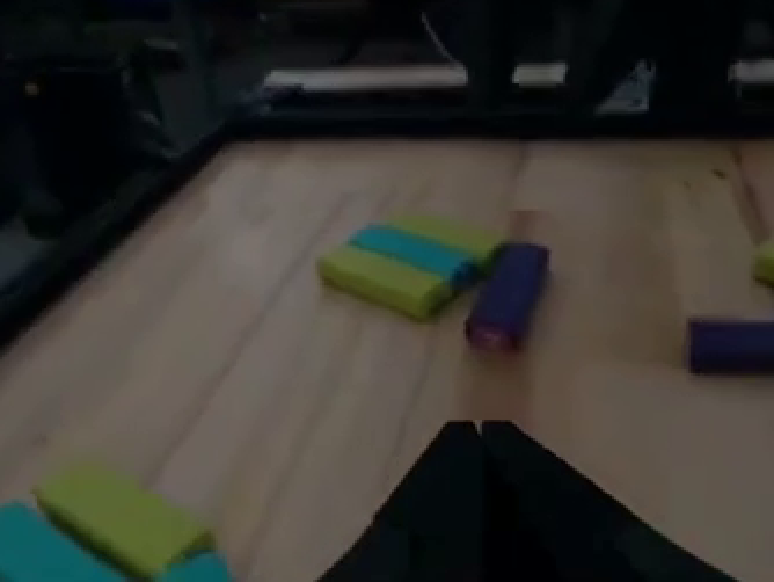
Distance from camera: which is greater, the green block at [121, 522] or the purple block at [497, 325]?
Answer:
purple block
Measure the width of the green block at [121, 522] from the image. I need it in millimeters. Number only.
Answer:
26
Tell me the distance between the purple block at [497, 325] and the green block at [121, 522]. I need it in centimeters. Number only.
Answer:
18.0
